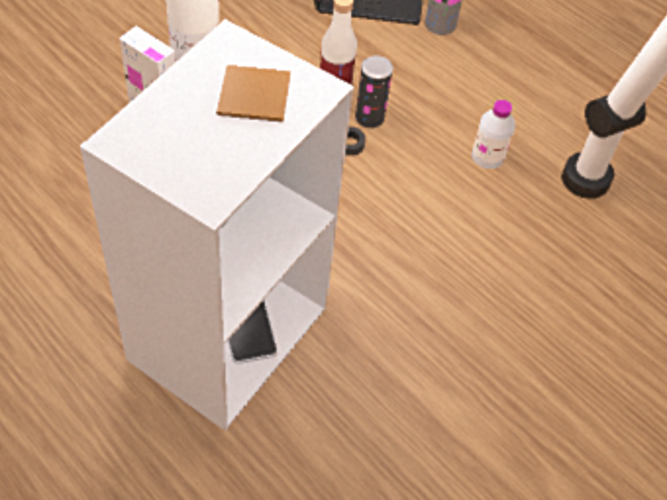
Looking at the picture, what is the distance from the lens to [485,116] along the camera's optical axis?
1.611m

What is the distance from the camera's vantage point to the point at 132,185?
39.59 inches

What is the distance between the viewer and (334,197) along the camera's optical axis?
125.6 cm

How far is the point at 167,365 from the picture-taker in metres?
1.322

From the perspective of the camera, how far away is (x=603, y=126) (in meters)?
1.513

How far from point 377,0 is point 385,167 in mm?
417

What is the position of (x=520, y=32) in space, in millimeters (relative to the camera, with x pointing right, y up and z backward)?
(363, 424, -1877)

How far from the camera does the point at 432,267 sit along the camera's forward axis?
1.547m

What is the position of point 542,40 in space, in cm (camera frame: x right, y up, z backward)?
(40.2, 40.6, -186.8)

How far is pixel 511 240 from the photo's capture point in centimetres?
158.9

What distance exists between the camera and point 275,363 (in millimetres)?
1421

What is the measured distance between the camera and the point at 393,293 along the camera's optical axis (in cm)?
151.4

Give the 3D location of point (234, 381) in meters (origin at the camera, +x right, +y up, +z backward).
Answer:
(-0.145, -0.191, -1.400)
